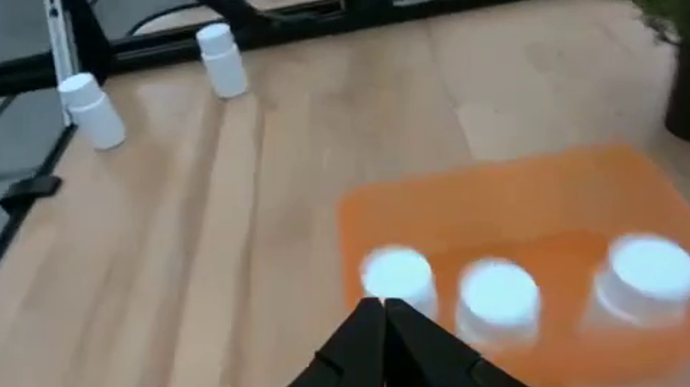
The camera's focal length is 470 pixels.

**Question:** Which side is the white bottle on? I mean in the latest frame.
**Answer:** left

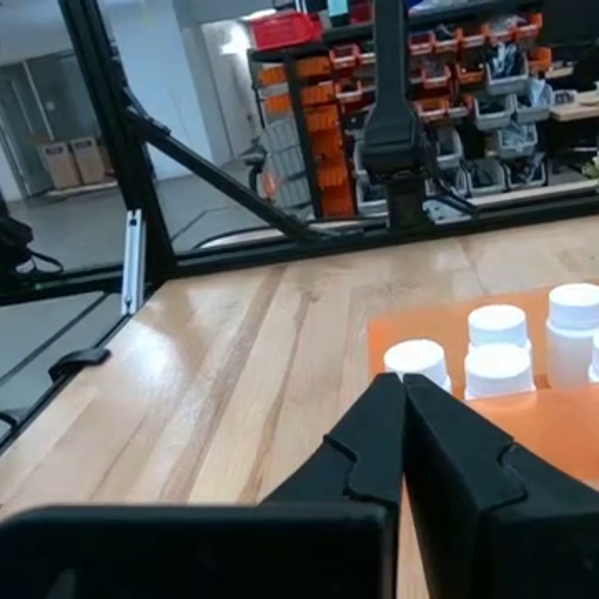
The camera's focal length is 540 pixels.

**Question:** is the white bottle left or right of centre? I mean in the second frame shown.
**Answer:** right

